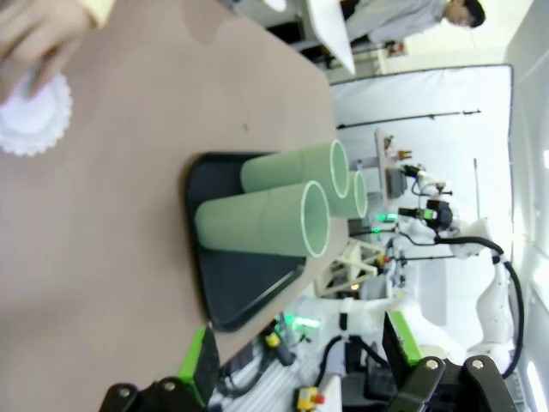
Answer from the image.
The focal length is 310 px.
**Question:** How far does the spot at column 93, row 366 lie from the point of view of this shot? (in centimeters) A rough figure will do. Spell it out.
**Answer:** Twenty-five centimetres

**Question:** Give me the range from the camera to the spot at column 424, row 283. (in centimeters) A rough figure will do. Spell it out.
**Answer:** Two hundred thirty-seven centimetres

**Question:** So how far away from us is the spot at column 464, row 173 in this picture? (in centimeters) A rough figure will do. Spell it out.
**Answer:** Two hundred sixty-seven centimetres

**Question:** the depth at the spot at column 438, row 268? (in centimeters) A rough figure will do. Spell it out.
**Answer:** Two hundred forty-one centimetres

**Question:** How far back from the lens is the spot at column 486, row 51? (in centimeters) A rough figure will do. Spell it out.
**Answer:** Two hundred ninety-four centimetres

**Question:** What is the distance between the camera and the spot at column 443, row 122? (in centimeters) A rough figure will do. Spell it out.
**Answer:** Two hundred sixty centimetres

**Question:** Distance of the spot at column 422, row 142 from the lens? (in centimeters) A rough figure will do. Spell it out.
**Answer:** Two hundred seventy-one centimetres

